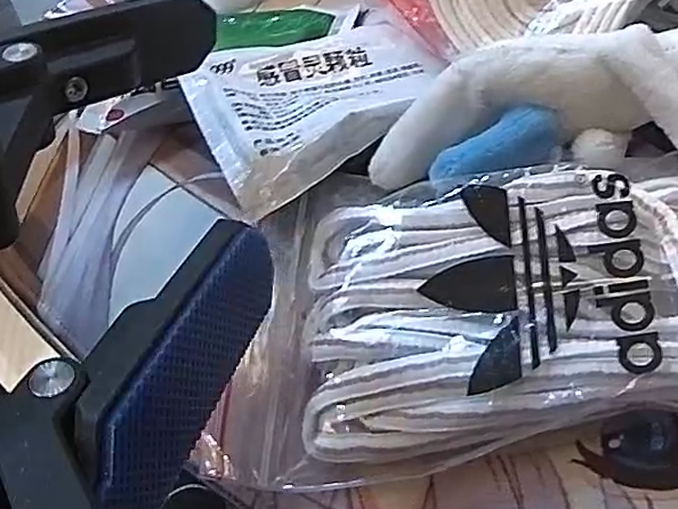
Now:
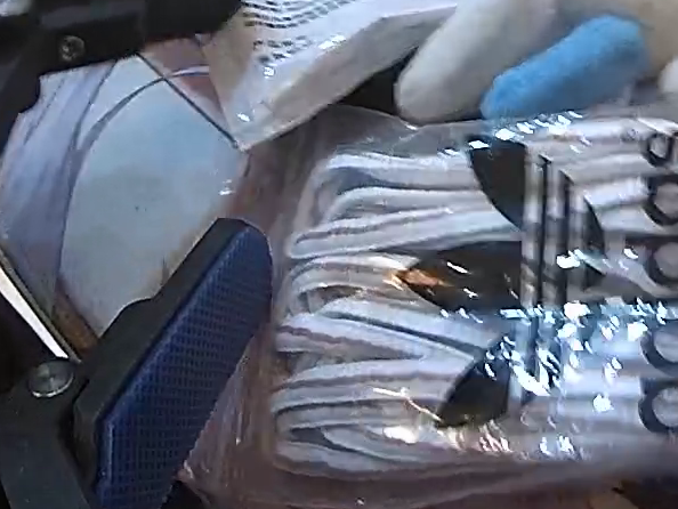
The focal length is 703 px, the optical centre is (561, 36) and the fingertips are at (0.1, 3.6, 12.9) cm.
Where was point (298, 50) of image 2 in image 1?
[289, 144]
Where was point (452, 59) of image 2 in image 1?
[408, 144]
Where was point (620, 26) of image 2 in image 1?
[535, 114]
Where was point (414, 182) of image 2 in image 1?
[416, 224]
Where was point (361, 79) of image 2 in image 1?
[340, 162]
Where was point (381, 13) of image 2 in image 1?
[352, 109]
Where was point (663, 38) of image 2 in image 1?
[572, 117]
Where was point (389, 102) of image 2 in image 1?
[365, 180]
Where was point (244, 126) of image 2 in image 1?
[253, 203]
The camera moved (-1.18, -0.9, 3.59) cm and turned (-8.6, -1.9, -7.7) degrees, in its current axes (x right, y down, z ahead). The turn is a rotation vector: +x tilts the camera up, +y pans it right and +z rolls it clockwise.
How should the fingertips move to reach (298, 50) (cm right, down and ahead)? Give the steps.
Same point in image 1: (289, 144)
Lens distortion: too large to triangulate
Depth by eye ~ 12.3 cm
Right of the camera ~ -4.9 cm
Down from the camera ~ 0.3 cm
Offset = (right, down, depth) - fingertips = (-4.9, 0.3, 12.3) - (0.1, 3.6, 12.9) = (-5.0, -3.3, -0.6) cm
Between the fingers? no
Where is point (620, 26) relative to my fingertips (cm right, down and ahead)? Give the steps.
Same point in image 1: (535, 114)
Lens distortion: small
Without the rotation = (535, 114) rotated by (8.6, 1.9, 7.7) degrees = (555, 6)
Parallax in x = 555 - 620 = -65 px
Pixels from centre = 555 - 561 = -6 px
Depth = (focal length * move right - pixels from centre * move ahead) / parallax = (703 * (-1.18) - (-6) * 3.59) / (-65) = (-829.54 - (-21.54)) / (-65) = -808 / (-65) = 12.4 cm
Right of the camera = (x - centre x) * depth / focal length = (620 - 561) * 12.4 / 703 = 1.0 cm
Down from the camera = (y - centre y) * depth / focal length = (26 - 36) * 12.4 / 703 = -0.2 cm
Offset = (right, down, depth) - fingertips = (1.0, -0.2, 12.4) - (0.1, 3.6, 12.9) = (0.9, -3.8, -0.5) cm
Between the fingers? no
